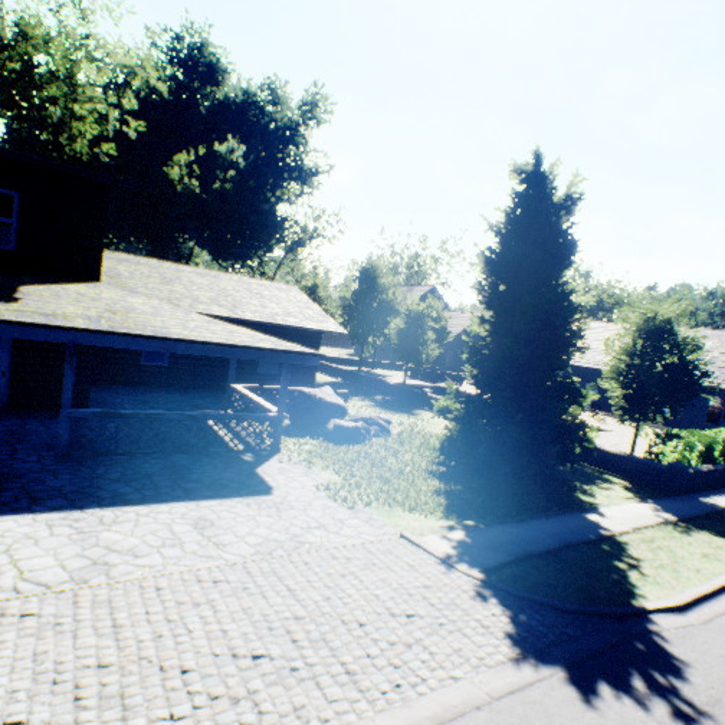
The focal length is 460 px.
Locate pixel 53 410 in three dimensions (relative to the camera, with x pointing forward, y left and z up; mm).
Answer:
(14137, 9161, -1449)

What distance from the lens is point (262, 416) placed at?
12595 mm

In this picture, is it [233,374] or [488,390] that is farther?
[233,374]

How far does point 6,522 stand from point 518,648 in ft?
25.6

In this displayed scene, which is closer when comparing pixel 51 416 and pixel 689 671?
pixel 689 671

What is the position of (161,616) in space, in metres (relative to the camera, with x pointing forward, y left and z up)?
(5.57, 2.39, -3.04)

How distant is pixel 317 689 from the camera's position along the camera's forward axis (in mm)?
4719

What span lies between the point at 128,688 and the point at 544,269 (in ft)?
45.5

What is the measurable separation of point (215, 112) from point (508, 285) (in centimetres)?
5600

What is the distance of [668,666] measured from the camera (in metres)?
5.77

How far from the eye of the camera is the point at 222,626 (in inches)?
216

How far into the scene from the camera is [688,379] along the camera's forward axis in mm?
15365

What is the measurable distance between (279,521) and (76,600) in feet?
11.6

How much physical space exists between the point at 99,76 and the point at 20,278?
28061 millimetres

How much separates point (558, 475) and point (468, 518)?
6.32 metres

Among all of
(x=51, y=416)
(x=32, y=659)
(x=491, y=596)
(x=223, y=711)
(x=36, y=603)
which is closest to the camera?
(x=223, y=711)

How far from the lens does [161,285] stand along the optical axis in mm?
20888

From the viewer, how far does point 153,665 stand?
4.75 metres

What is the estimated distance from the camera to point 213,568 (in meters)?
6.79

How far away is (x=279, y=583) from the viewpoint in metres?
6.57

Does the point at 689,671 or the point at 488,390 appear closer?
the point at 689,671

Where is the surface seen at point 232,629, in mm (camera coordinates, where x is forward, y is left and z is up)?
(5449, 1524, -3153)

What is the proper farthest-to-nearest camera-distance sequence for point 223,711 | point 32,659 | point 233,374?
point 233,374 > point 32,659 > point 223,711
